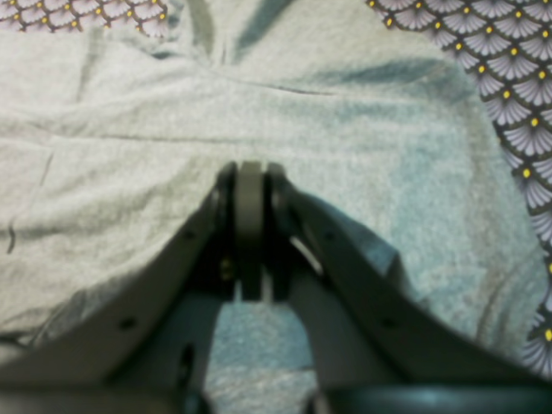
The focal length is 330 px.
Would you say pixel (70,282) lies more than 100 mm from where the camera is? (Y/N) Y
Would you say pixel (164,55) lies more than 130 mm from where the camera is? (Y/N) Y
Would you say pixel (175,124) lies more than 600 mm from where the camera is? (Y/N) N
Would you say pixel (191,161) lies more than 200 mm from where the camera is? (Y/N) Y
